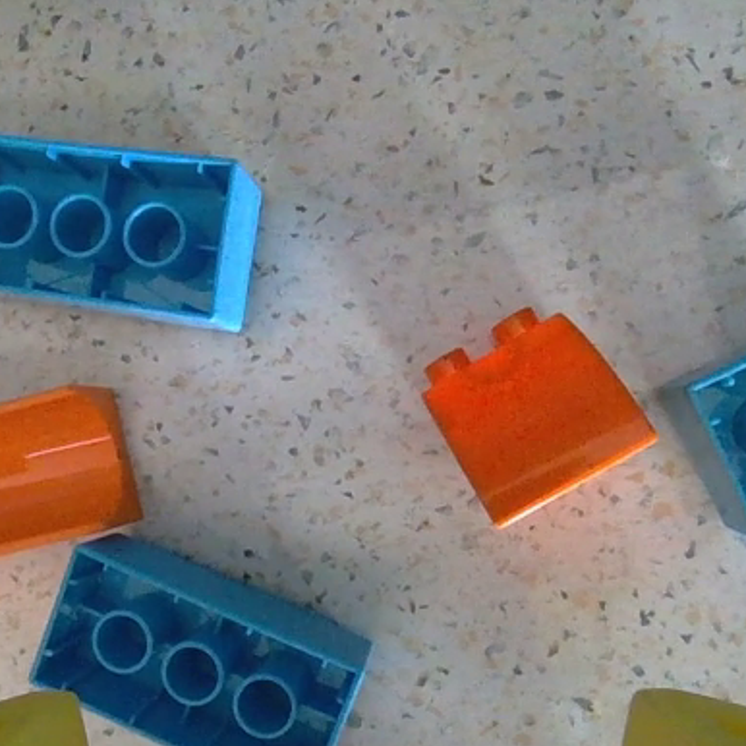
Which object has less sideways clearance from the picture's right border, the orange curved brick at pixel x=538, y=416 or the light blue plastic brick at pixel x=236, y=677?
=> The orange curved brick
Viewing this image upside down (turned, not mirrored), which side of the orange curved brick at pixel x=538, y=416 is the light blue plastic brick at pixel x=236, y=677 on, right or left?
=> Right
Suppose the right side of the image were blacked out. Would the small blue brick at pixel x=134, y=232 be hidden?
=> No
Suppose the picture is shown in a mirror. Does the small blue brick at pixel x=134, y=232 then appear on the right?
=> Yes
